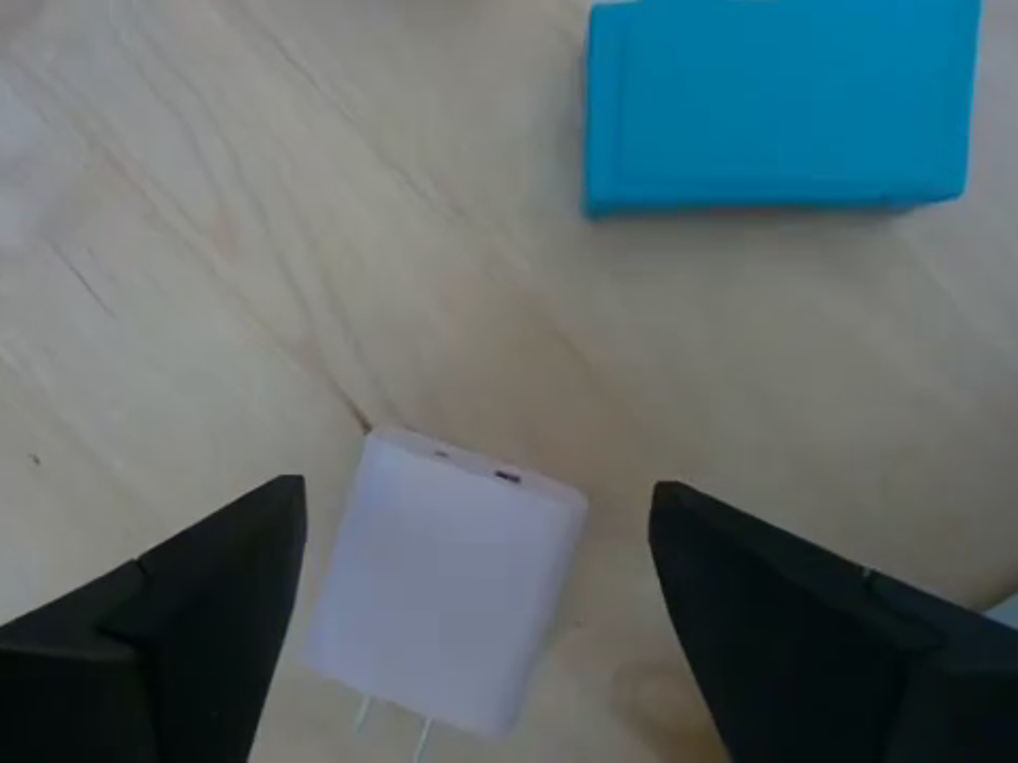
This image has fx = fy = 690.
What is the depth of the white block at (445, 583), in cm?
11.9
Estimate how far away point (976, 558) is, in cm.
12.9
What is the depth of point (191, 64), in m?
0.145
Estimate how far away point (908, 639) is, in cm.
5.9
